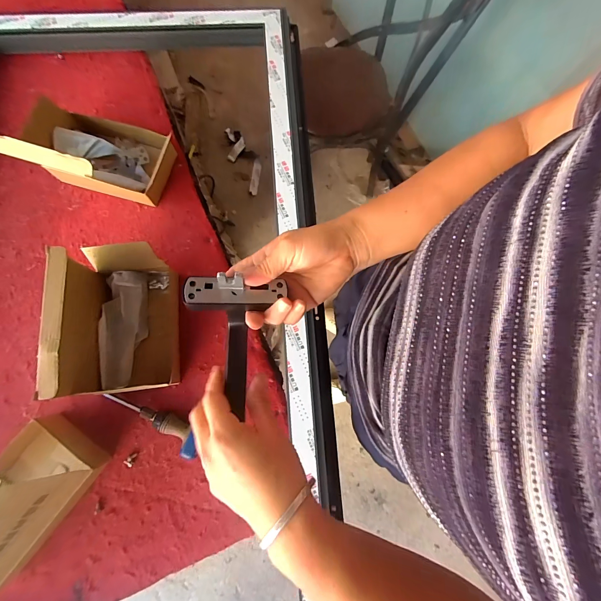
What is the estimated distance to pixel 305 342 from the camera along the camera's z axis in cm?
44.4

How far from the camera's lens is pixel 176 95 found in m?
1.60

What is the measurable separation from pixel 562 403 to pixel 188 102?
1.97 meters

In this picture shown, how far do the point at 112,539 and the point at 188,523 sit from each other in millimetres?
110

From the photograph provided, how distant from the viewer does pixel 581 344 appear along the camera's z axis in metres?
0.14

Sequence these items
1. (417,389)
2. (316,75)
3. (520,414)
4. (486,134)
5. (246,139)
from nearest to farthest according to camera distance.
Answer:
(520,414), (417,389), (486,134), (316,75), (246,139)

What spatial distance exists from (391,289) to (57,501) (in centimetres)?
50.9

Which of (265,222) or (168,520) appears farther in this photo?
(265,222)

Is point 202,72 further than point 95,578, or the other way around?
point 202,72

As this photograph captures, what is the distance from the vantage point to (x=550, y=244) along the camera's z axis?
0.16 m

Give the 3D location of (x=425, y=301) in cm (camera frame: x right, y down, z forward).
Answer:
(8.4, 0.0, 20.3)

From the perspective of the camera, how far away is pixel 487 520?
149 millimetres

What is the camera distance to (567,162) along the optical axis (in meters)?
0.16

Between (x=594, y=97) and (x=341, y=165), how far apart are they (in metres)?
1.41

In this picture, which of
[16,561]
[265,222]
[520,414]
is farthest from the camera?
[265,222]

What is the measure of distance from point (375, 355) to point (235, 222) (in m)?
1.21

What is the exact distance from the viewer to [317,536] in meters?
0.23

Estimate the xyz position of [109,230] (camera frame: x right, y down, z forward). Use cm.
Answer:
(-34.4, -12.6, 54.4)

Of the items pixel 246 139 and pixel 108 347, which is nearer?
pixel 108 347

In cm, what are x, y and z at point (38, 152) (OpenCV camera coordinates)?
(-34.8, -19.7, 40.2)

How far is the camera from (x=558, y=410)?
0.14m

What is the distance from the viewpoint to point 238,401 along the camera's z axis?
0.34 m

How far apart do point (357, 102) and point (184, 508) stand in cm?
127.1
